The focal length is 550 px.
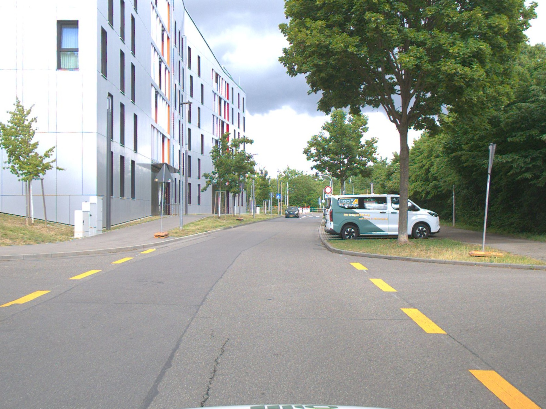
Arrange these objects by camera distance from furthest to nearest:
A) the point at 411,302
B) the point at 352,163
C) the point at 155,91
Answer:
the point at 352,163, the point at 155,91, the point at 411,302

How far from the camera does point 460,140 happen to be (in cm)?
2779

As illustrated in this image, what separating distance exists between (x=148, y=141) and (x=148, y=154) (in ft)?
2.84

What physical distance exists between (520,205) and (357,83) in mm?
12294

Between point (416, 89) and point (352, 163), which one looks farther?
point (352, 163)

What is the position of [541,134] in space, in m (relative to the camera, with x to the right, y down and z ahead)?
(10.16, -2.54, 20.99)

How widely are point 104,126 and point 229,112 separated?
51.0m

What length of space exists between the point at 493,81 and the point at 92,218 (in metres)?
16.1

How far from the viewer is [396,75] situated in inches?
761

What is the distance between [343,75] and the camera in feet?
56.7

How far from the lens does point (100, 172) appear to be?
1025 inches

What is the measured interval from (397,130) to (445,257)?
559cm

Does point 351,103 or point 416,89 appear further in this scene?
point 351,103

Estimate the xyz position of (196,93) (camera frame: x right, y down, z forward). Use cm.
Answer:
(-858, -1190, 6158)

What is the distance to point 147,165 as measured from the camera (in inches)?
1482

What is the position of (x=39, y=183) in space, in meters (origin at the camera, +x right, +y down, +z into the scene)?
(-10.92, -0.94, 25.63)

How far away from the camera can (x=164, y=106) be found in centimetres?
4520

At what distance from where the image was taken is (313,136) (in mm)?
45727

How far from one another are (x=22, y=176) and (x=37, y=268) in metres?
10.6

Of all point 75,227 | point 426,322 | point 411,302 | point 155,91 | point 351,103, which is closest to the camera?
point 426,322

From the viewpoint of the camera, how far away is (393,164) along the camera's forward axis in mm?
64768

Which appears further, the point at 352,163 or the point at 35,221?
the point at 352,163

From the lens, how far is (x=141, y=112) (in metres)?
35.4
